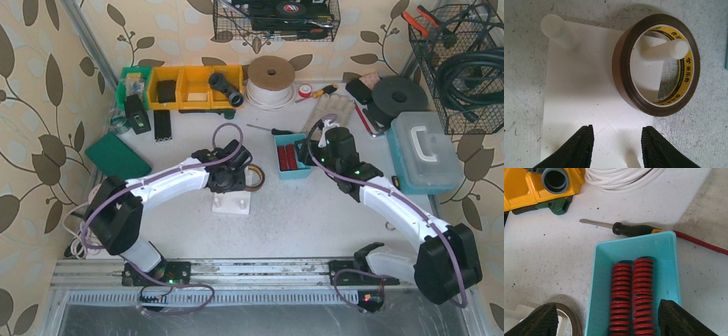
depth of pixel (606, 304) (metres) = 0.24
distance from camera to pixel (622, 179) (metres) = 0.34
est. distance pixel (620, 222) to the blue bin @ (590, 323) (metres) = 0.18
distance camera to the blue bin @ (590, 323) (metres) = 0.20
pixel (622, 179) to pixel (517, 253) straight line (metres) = 0.31
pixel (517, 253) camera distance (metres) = 0.42
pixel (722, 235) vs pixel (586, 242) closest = pixel (722, 235)
